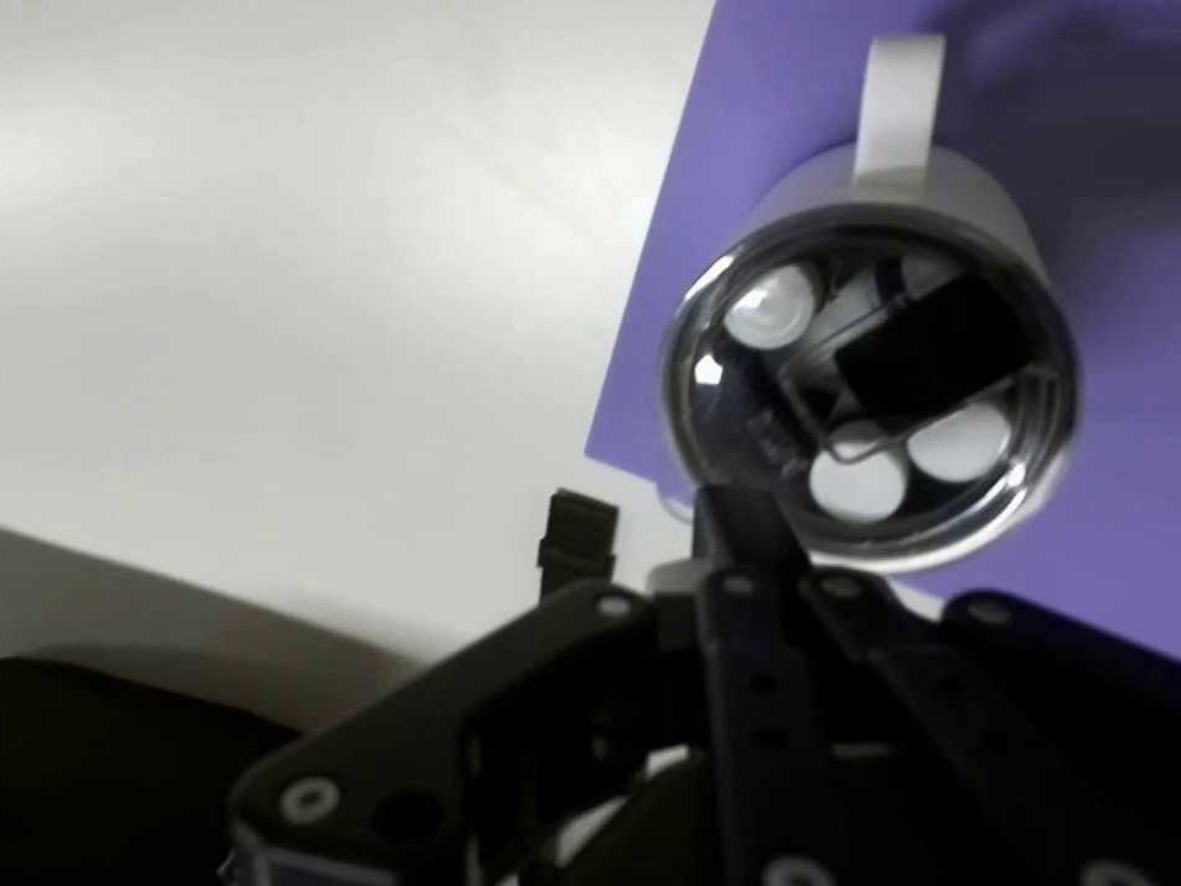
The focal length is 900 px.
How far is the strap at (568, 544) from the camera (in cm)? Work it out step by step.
Actual span ≈ 3.0 cm
Edge pixels: (540, 543), (613, 548)
Span in the image = √((613 - 540)² + (548 - 543)²) = 73 px
Distance = focal length × actual span / span in the image = 900 × 3.0 / 73 = 37.0 cm
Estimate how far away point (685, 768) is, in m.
0.10
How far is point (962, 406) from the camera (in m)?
0.19
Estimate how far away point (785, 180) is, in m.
0.25
